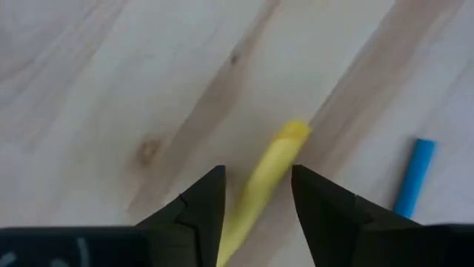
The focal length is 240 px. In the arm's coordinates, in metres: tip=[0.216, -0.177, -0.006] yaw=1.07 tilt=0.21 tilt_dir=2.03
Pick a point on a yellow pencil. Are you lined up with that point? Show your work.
Yellow pencil: pixel (268, 178)
Where the gripper would land: (260, 176)
Offset right in the image ≈ 0.004 m
Offset up in the image ≈ -0.001 m
Image right, in the arm's axes = (cos(yaw), sin(yaw)) = (cos(1.07), sin(1.07)) = (0.480, 0.877)
Image up, in the arm's axes = (-sin(yaw), cos(yaw)) = (-0.877, 0.480)
Move = offset right × image right + offset up × image up = 0.004 × (0.480, 0.877) + (-0.001) × (-0.877, 0.480) = (0.003, 0.003) m
New position = tip + move = (0.216, -0.177) + (0.003, 0.003) = (0.219, -0.174) m
Distance to move = √(0.003² + 0.003²) = 0.004 m
Lined up (within 0.02 m)? 0.004 < 0.02, so yes
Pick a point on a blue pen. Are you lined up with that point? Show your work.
Blue pen: pixel (414, 176)
Where the gripper would land: (260, 176)
Offset right in the image ≈ 0.082 m
Offset up in the image ≈ -0.005 m
Image right, in the arm's axes = (cos(yaw), sin(yaw)) = (cos(1.07), sin(1.07)) = (0.480, 0.877)
Image up, in the arm's axes = (-sin(yaw), cos(yaw)) = (-0.877, 0.480)
Move = offset right × image right + offset up × image up = 0.082 × (0.480, 0.877) + (-0.005) × (-0.877, 0.480) = (0.044, 0.070) m
New position = tip + move = (0.216, -0.177) + (0.044, 0.070) = (0.260, -0.107) m
Distance to move = √(0.044² + 0.070²) = 0.083 m
Lined up (within 0.02 m)? 0.083 ≥ 0.02, so no
